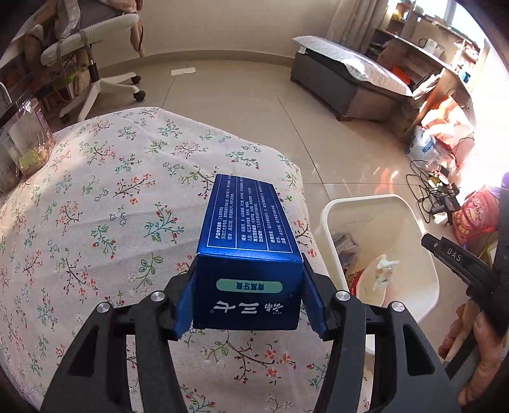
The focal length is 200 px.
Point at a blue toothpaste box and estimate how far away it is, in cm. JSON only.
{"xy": [250, 278], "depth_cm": 9.1}
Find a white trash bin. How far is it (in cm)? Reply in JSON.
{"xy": [382, 224], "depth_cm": 32.9}
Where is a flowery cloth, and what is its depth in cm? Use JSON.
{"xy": [107, 221], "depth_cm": 19.0}
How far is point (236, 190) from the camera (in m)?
0.16
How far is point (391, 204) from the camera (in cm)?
29.1
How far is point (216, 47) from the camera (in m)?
1.13
